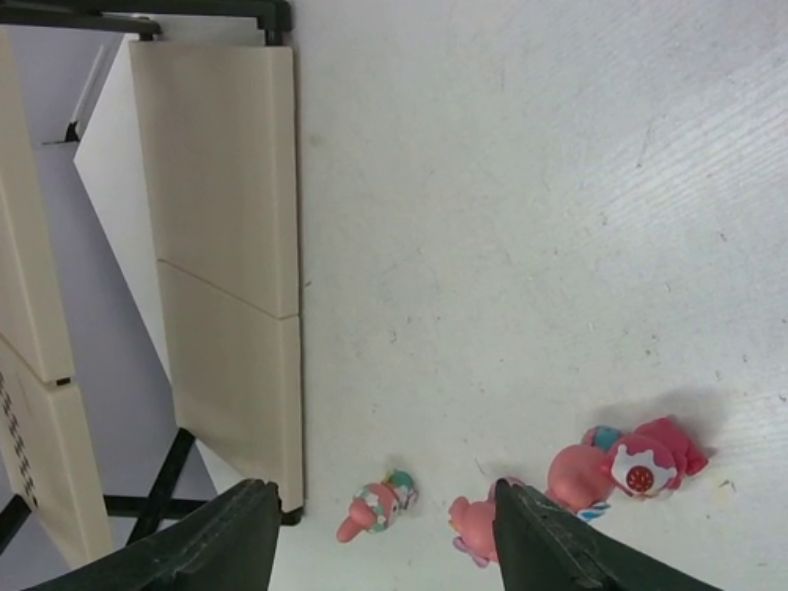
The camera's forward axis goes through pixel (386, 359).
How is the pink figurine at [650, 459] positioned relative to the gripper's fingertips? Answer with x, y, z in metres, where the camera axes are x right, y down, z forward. [0.140, 0.033, 0.170]
